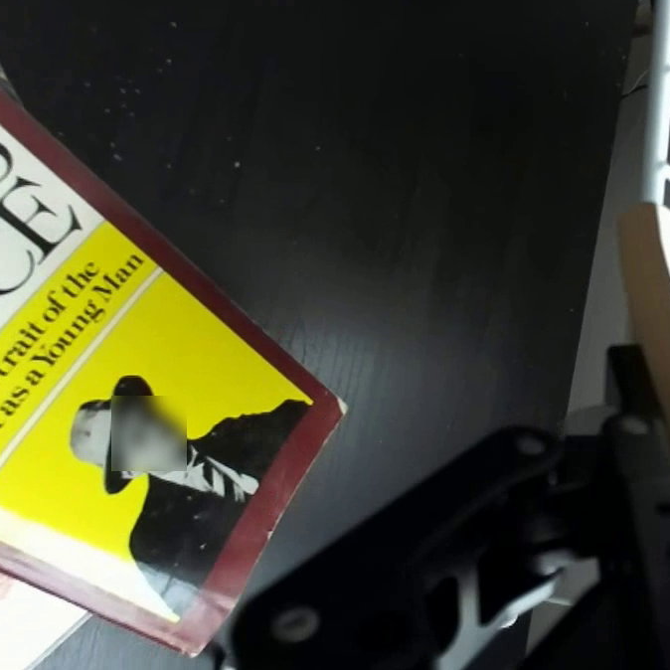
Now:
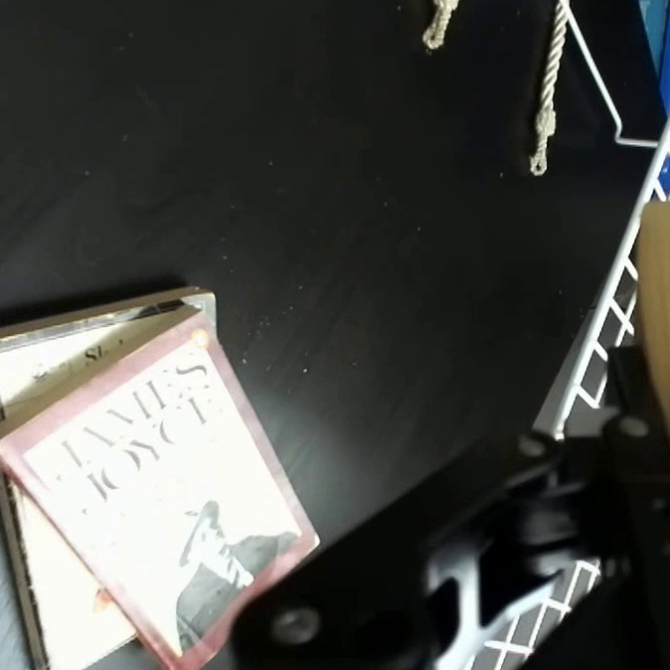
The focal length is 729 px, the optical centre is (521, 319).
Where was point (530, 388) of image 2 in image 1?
[583, 161]
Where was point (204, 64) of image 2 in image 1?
out of view
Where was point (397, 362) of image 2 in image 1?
[384, 139]
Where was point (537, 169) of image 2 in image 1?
out of view
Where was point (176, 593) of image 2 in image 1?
[124, 535]
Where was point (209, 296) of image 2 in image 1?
out of view
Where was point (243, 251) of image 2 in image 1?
out of view
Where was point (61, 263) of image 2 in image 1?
out of view
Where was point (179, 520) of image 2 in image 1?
[77, 419]
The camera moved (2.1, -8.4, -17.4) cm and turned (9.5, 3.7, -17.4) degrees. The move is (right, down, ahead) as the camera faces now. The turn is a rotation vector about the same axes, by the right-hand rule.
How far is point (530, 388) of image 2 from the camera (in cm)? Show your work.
Same point in image 1: (583, 161)
Lens distortion: small
Corrected for the turn = (583, 161) rotated by (-9.5, -3.7, 17.4) degrees = (561, 301)
Parallax in y = 301 − 388 = -87 px
Pixels from centre = 301 − 319 = -18 px
Depth = (focal length × move down − pixels from centre × move ahead) ÷ parallax = (729 × (-8.4) − (-18) × (-17.4)) ÷ (-87) = (-6123.6 − 313.2) ÷ (-87) = -6436.8 ÷ (-87) = 74.0 cm
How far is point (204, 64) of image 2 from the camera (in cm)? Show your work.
Same point in image 1: out of view, so can't triangulate
Depth by eye ≈ 38.3 cm
